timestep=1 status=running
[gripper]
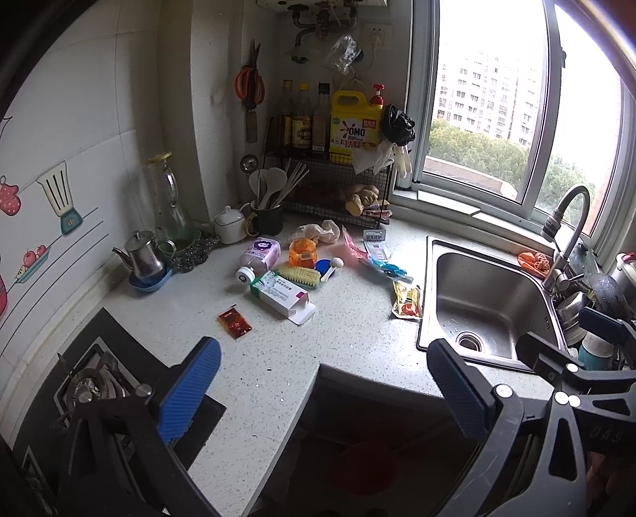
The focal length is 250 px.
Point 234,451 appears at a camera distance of 242 millimetres.
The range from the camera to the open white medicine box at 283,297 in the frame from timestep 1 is 441 millimetres.
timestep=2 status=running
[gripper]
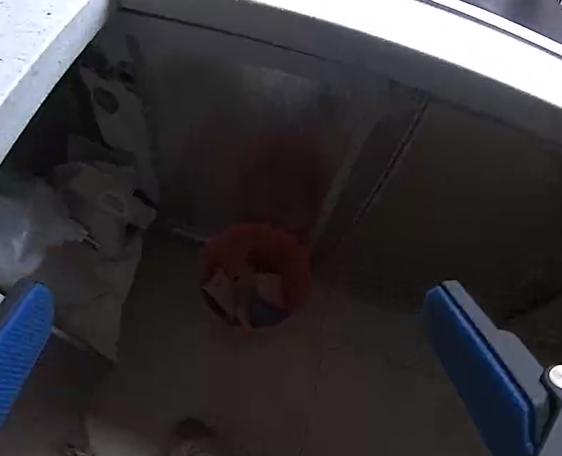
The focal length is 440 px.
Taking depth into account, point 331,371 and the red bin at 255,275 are 299 millimetres apart.
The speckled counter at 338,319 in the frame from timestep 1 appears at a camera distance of 432 millimetres.
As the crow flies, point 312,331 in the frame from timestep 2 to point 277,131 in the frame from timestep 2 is 574 millimetres.
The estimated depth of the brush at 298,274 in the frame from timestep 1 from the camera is 487 millimetres.
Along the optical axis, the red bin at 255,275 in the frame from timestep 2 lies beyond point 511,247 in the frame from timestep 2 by 248 millimetres.
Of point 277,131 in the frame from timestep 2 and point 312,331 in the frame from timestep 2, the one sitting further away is point 312,331 in the frame from timestep 2.
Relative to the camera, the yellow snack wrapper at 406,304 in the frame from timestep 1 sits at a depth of 453 millimetres.
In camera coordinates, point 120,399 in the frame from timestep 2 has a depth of 878 millimetres.
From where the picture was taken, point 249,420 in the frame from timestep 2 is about 900 millimetres away.
